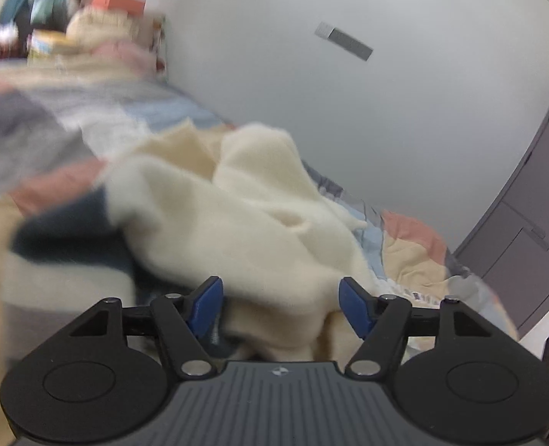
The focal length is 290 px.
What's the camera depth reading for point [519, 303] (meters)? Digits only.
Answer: 1.09
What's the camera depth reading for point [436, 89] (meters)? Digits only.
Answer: 1.41
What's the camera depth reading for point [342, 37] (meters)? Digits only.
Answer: 1.40
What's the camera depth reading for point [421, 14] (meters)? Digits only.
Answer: 1.23
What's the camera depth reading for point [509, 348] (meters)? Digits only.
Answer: 0.05
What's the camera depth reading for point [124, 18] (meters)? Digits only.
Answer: 1.20
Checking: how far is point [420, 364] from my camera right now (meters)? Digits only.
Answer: 0.06
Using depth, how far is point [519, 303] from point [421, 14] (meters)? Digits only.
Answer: 1.76
